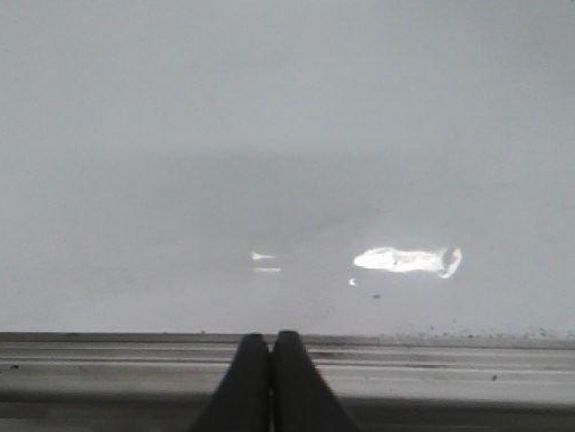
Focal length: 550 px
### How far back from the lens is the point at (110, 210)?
About 17.3 centimetres.

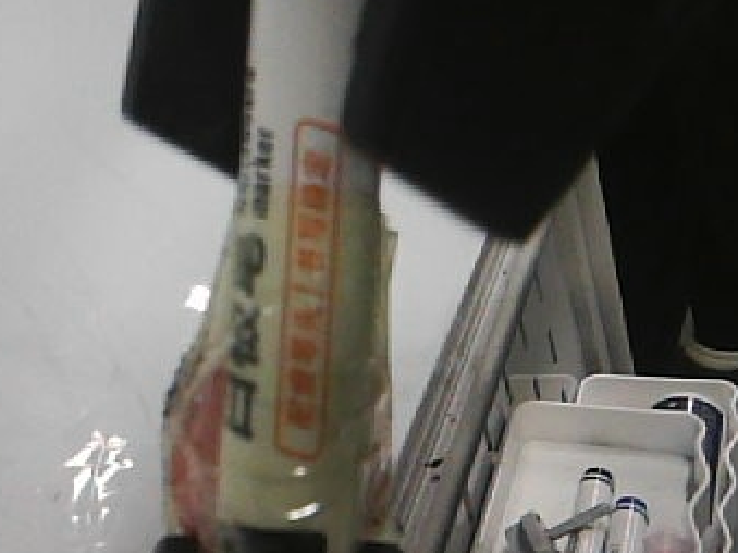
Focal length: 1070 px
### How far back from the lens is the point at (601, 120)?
About 9.3 centimetres.

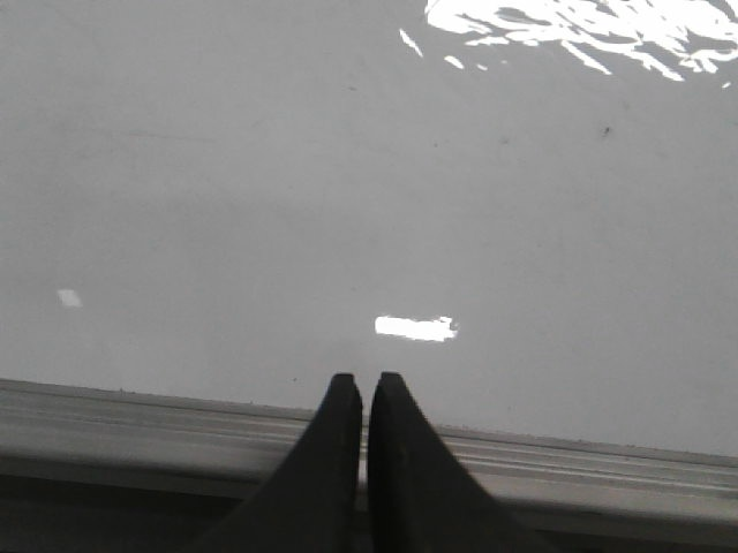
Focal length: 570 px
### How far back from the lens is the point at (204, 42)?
About 17.2 centimetres.

